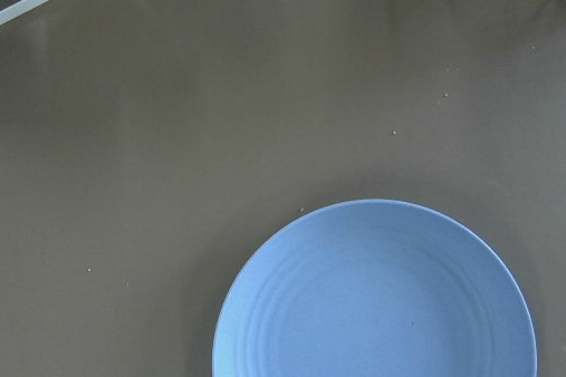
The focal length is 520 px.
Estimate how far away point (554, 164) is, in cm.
39.1
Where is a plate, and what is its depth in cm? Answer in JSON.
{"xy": [373, 326], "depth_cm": 38.4}
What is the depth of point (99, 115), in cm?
38.1
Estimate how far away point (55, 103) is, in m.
0.38
